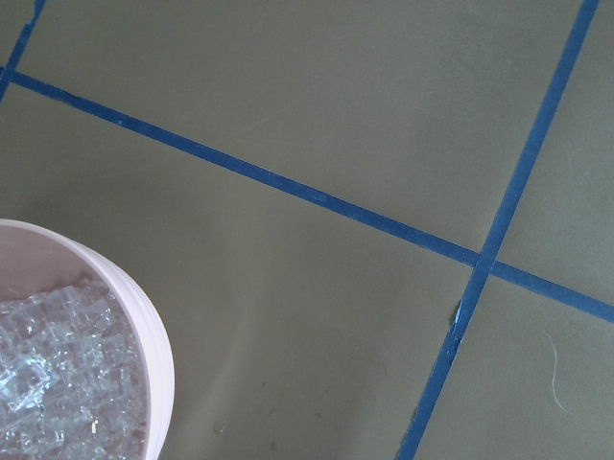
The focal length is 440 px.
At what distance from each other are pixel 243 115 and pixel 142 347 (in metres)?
0.182

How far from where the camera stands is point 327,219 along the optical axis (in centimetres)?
31.5

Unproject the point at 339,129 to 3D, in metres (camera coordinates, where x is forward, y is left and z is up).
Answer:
(0.320, -0.022, 0.071)

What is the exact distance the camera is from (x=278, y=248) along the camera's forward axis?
12.52 inches

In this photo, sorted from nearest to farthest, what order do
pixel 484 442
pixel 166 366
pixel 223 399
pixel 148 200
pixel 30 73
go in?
pixel 166 366 < pixel 484 442 < pixel 223 399 < pixel 148 200 < pixel 30 73

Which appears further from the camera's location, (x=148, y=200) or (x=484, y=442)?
(x=148, y=200)

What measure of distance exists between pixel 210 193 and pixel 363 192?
0.368 ft

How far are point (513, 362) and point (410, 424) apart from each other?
0.079 metres

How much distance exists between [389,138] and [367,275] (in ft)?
0.322

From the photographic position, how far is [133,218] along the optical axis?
33.6cm

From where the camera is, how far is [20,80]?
36.0 centimetres

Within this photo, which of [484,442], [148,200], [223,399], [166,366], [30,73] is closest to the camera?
[166,366]

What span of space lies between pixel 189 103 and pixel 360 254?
0.566ft

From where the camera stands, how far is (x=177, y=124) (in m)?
0.338

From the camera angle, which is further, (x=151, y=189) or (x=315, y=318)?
(x=151, y=189)

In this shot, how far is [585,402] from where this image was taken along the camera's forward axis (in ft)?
0.925

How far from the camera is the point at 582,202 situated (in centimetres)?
29.3

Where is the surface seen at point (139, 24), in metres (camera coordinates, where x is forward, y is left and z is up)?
(0.350, 0.133, 0.161)

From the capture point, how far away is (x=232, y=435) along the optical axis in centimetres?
31.0

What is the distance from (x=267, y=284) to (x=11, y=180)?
0.224m

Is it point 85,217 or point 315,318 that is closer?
point 315,318

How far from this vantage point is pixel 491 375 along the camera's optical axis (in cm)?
29.1

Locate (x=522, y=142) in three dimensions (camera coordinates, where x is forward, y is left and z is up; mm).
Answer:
(301, -145, 59)
